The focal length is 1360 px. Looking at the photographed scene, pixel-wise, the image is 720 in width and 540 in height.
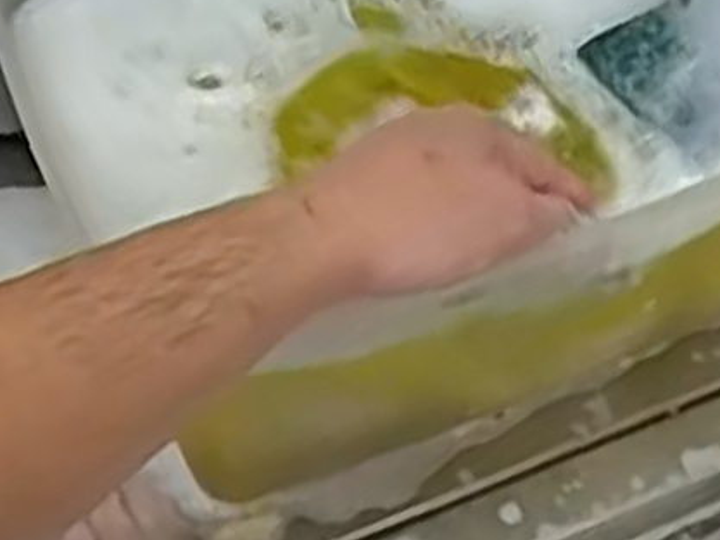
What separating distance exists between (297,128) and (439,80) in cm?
6.6

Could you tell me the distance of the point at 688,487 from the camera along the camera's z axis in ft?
2.03

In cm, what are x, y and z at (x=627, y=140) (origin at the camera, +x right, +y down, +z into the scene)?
(11.4, -5.5, 57.2)

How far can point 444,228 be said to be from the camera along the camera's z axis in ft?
1.56

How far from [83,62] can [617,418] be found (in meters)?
0.30

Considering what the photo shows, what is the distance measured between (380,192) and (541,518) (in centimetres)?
21.0

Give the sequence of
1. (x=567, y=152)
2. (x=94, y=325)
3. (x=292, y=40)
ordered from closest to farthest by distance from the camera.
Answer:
(x=94, y=325)
(x=567, y=152)
(x=292, y=40)

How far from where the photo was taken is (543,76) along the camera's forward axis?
59.7 cm

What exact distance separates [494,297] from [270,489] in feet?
0.48

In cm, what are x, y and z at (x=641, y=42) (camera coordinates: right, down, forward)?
(12.4, -10.0, 59.0)

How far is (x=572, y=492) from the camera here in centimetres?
61.8

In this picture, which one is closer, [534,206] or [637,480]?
[534,206]

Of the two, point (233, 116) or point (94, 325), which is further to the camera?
point (233, 116)

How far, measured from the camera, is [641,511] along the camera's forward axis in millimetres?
617

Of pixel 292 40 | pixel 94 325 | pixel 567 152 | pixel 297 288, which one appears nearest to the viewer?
pixel 94 325

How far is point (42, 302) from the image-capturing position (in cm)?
42.3

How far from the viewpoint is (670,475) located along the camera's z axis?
0.62 meters

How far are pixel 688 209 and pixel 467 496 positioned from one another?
0.17 metres

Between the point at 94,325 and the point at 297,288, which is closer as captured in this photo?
the point at 94,325

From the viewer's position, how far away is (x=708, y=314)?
0.65 m

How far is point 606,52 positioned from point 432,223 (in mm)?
164

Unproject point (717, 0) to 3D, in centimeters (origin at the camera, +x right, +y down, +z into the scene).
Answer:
(15.6, -11.7, 58.3)

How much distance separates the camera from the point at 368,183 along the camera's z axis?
0.47m
